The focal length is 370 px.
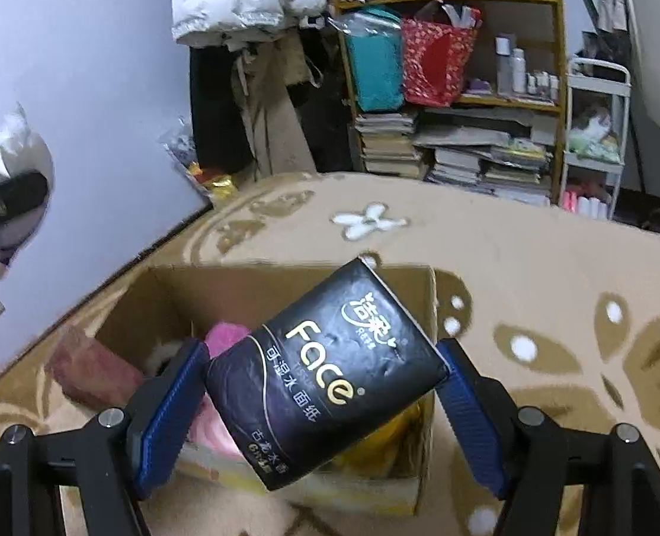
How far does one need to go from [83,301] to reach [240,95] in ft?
2.96

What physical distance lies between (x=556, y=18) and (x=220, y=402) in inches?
47.29

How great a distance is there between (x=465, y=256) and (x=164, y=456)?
392 mm

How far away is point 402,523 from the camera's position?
207 mm

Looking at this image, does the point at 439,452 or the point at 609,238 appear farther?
the point at 609,238

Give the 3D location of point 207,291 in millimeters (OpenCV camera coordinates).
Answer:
(-104, 21, 300)

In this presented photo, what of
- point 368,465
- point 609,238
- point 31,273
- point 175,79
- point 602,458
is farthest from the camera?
point 175,79

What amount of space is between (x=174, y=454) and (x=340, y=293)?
65 millimetres

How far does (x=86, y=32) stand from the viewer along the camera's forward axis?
2.638ft

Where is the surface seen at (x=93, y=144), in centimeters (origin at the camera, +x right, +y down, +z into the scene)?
(-78.4, -39.8, 97.6)

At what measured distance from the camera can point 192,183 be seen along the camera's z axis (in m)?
1.35

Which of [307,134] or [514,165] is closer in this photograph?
[514,165]

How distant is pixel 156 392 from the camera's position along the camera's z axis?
0.273 ft

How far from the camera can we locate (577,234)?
1.328 ft

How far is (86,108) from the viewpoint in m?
0.91

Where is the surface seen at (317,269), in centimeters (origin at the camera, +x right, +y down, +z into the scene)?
(-0.9, 0.1, 25.9)

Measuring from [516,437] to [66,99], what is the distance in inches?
51.18

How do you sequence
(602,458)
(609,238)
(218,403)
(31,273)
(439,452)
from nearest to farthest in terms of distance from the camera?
(602,458)
(218,403)
(439,452)
(609,238)
(31,273)

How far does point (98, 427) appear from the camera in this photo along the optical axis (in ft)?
0.22

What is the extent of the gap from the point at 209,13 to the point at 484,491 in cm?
101.5

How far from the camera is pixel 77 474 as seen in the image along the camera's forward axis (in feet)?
0.17

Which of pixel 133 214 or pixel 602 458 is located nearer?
pixel 602 458

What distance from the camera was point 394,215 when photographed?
499 mm
